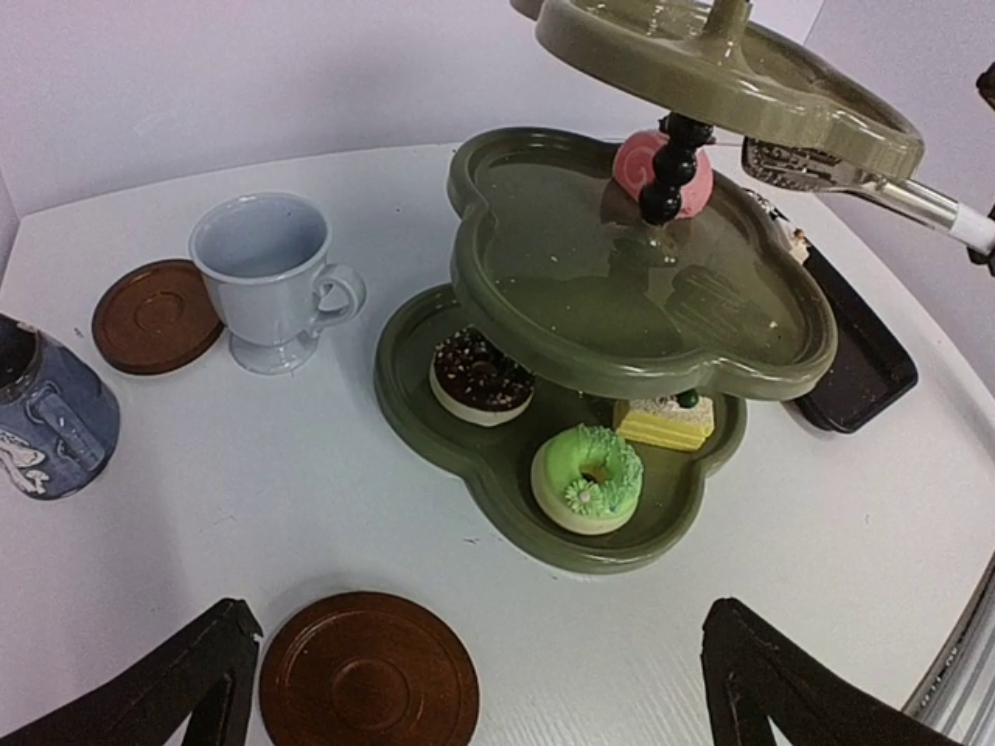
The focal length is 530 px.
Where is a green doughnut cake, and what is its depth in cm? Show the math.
Pixel: (585, 473)
Endpoints: (549, 441), (628, 520)
Apparent span = sqrt((628 - 549)^2 + (520 - 441)^2) = 112 px
Actual span: about 6.8 cm
Depth = focal length * actual span / apparent span = 530 * 6.8 / 112 = 32.2 cm
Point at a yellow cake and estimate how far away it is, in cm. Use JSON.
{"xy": [661, 423], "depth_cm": 33.7}
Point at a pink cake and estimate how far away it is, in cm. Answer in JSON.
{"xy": [633, 159], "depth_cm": 30.0}
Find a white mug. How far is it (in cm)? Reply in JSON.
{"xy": [260, 244], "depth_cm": 31.9}
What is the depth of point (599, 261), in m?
0.262
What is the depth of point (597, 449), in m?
0.313
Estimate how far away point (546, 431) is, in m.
0.343
